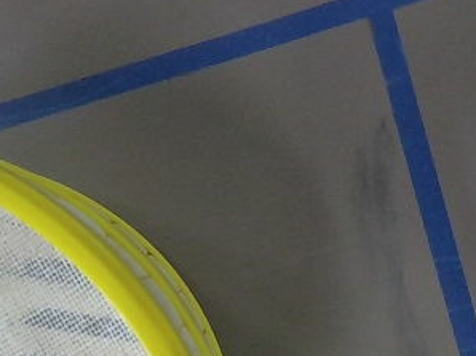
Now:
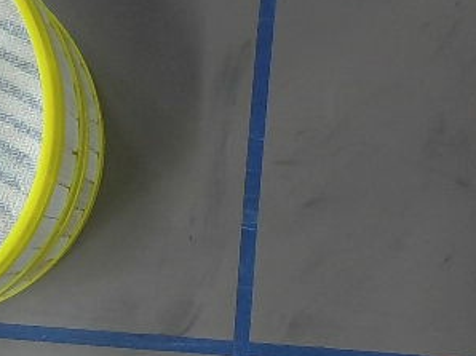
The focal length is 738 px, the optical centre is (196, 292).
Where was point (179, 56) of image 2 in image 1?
[286, 181]
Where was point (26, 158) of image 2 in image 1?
out of view
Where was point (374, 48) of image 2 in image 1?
out of view
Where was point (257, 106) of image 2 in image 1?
[431, 211]
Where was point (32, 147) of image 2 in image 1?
out of view
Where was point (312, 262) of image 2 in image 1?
out of view
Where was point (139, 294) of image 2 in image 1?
out of view
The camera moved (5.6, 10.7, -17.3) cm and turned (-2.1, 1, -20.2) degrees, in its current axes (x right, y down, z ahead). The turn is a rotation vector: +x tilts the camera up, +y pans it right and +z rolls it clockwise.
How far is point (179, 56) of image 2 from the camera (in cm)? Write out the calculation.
Same point in image 1: (286, 181)
Lens distortion: small
Corrected for the turn = (286, 181) rotated by (2.1, -1, 20.2) degrees = (311, 190)
Disparity in y = 190 − 56 = 134 px
Pixels from centre = 190 − 292 = -102 px
Depth = (focal length × move down − pixels from centre × move ahead) ÷ disparity = (738 × 10.7 − (-102) × (-17.3)) ÷ 134 = (7896.6 − 1764.6) ÷ 134 = 6132 ÷ 134 = 45.8 cm
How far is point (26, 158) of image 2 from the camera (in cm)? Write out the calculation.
Same point in image 1: out of view, so can't triangulate
Depth ≈ 38.3 cm
